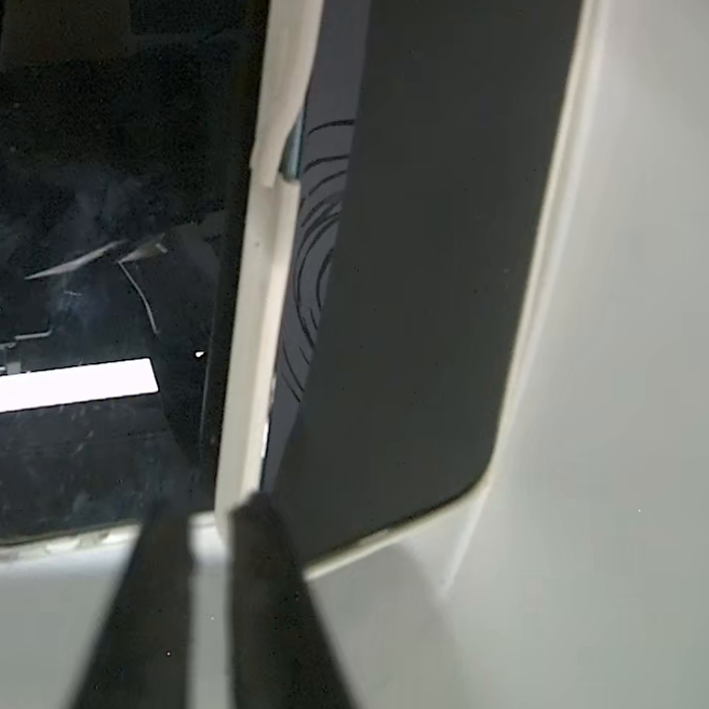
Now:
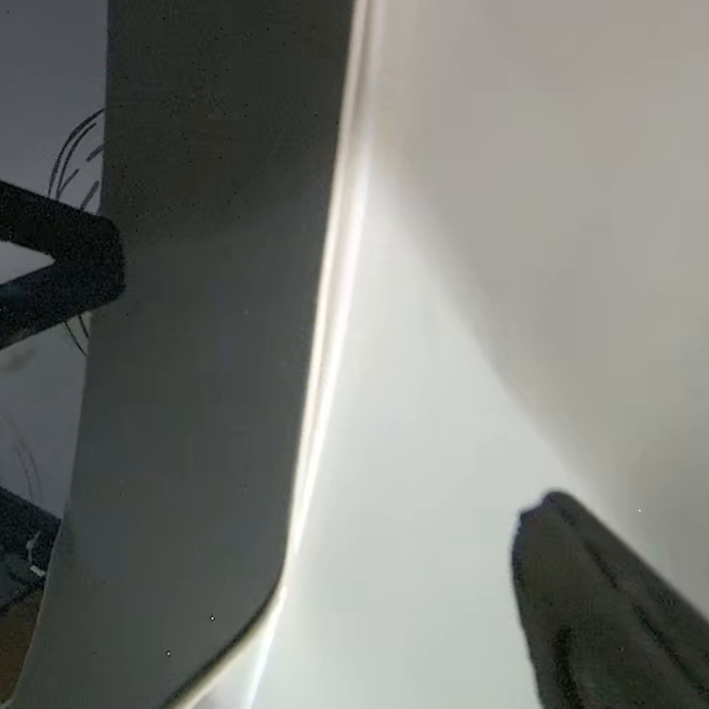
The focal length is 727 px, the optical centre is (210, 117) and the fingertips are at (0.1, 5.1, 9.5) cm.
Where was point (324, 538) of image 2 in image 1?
[530, 436]
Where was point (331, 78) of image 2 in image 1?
[571, 15]
